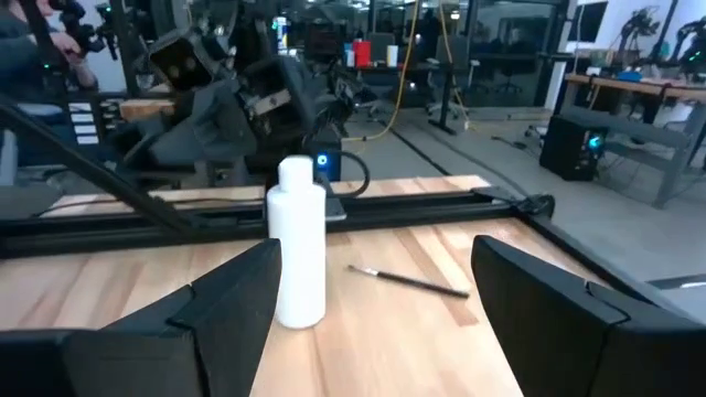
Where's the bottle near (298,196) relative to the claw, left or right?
left

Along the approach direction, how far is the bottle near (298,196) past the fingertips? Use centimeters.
18.0 cm

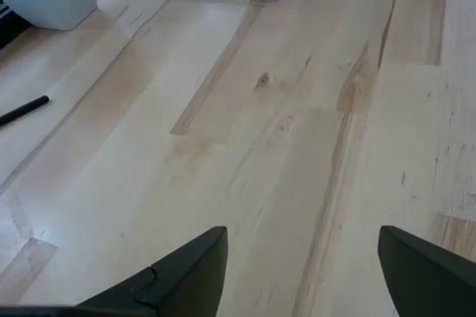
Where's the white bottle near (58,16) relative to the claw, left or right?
left

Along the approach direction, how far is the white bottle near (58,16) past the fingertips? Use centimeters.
24.4 cm

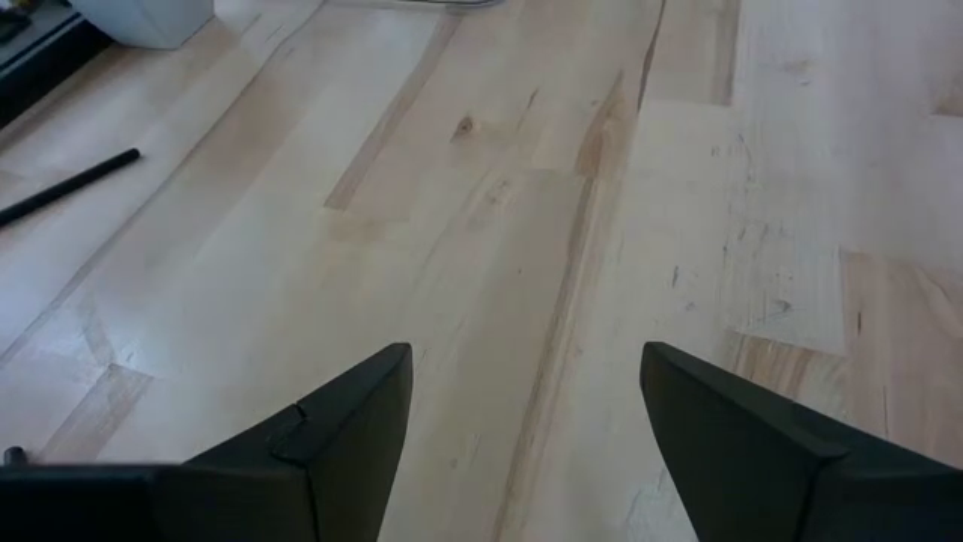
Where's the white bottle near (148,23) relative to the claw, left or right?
left

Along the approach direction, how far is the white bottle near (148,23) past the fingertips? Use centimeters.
24.0 cm

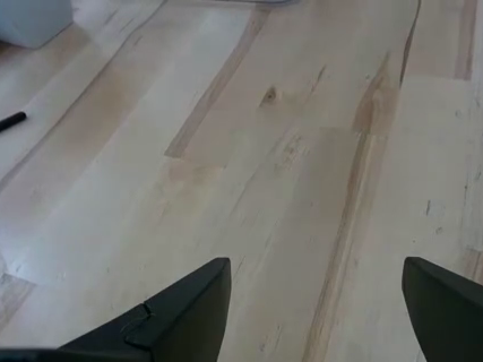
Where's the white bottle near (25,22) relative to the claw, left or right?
left

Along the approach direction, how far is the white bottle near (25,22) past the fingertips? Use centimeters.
23.9 cm

